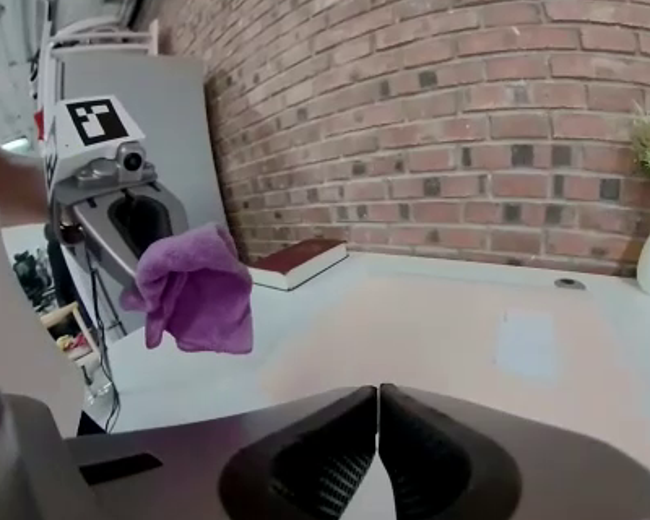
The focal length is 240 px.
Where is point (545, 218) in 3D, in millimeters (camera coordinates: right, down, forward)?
(443, -89, 374)

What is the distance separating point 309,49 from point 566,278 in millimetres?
860

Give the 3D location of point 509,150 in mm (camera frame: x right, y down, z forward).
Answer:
(359, -226, 380)

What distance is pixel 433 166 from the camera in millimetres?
496

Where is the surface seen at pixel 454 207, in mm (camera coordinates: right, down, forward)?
(288, -122, 496)

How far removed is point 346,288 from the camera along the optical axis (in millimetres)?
498

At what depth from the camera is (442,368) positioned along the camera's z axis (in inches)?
7.04

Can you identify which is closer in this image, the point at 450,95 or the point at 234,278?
the point at 234,278

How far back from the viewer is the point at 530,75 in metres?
0.300

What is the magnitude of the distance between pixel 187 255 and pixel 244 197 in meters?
0.925

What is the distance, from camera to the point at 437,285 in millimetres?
312

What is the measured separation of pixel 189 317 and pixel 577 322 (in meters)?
0.359

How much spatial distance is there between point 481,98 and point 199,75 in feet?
3.333

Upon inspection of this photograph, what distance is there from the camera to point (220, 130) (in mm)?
969

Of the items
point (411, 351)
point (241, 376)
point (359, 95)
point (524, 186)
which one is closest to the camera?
point (411, 351)

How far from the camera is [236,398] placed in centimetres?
27.9

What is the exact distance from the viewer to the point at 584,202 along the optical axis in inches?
12.24

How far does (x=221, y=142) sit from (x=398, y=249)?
871 millimetres

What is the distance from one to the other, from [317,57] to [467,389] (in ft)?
2.620

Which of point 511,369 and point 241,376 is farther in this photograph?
point 241,376

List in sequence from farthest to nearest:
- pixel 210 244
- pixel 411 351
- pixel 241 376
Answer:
pixel 241 376, pixel 411 351, pixel 210 244

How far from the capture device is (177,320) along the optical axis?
186 mm

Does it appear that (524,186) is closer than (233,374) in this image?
No
